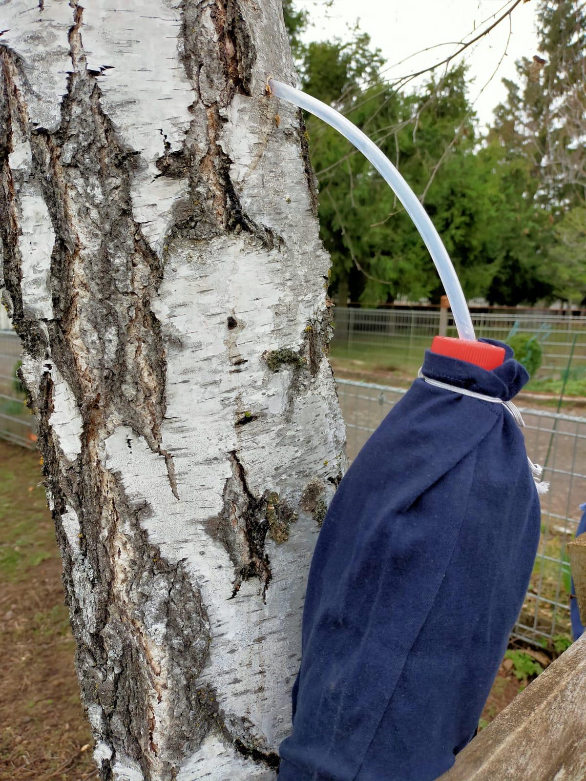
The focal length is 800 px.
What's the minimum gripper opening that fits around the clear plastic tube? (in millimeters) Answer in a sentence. The clear plastic tube is approximately 7 mm in width.
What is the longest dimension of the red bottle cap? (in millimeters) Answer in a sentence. At its longest, the red bottle cap measures roughly 36 mm.
